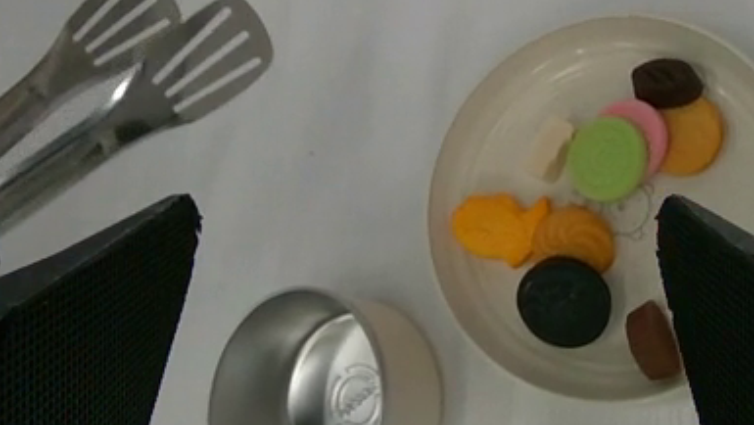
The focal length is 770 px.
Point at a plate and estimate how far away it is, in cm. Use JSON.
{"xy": [565, 75], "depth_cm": 43.8}
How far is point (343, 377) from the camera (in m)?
0.447
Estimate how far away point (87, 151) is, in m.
0.310
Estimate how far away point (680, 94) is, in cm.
38.7
